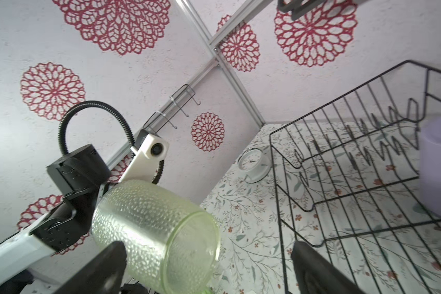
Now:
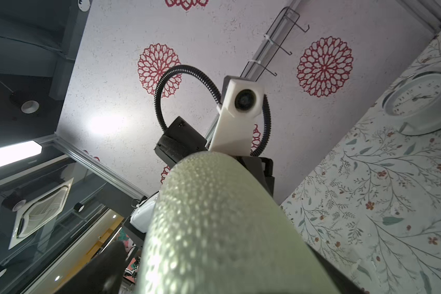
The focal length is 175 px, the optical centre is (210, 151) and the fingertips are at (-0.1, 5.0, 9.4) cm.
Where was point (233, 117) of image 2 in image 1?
[148, 159]
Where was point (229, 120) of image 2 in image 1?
[144, 160]
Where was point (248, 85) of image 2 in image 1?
[160, 140]
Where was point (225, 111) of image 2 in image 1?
[142, 154]
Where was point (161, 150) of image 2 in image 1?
[60, 173]
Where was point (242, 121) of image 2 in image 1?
[153, 162]
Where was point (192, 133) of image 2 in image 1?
[98, 161]
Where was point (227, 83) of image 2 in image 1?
[144, 134]
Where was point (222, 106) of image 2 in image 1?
[138, 149]
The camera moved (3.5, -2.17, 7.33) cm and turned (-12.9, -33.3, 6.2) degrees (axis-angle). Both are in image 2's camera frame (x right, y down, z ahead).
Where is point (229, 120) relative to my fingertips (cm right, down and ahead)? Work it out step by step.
In image 1: (144, 160)
Lens distortion: small
Corrected for the turn = (144, 160) rotated by (12.9, 33.3, -6.2) degrees = (248, 121)
Disparity in x = 248 - 229 = 19 px
Pixels from centre = 248 - 210 = 38 px
Depth = (focal length * move right - pixels from centre * move ahead) / disparity = (175 * 3.5 - 38 * 7.33) / 19 = (612.5 - 278.54) / 19 = 333.96 / 19 = 17.6 cm
Right of the camera = (x - centre x) * depth / focal length = (229 - 210) * 17.6 / 175 = 1.9 cm
Down from the camera = (y - centre y) * depth / focal length = (120 - 151) * 17.6 / 175 = -3.1 cm
From the fingertips = (right, down, depth) - fingertips = (1.9, -3.1, 17.6) - (-0.1, 5.0, 9.4) = (2.0, -8.1, 8.2) cm
Between the fingers? no
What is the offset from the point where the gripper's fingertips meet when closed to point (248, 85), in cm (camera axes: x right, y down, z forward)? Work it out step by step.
In image 1: (160, 140)
Lens distortion: small
Corrected for the turn = (160, 140) rotated by (12.9, 33.3, -6.2) degrees = (262, 98)
Disparity in x = 262 - 248 = 14 px
Pixels from centre = 262 - 210 = 52 px
Depth = (focal length * move right - pixels from centre * move ahead) / disparity = (175 * 3.5 - 52 * 7.33) / 14 = (612.5 - 381.16) / 14 = 231.34 / 14 = 16.5 cm
Right of the camera ≈ 3.6 cm
Down from the camera ≈ -5.9 cm
From the fingertips = (right, down, depth) - fingertips = (3.6, -5.9, 16.5) - (-0.1, 5.0, 9.4) = (3.7, -10.9, 7.1) cm
Between the fingers? no
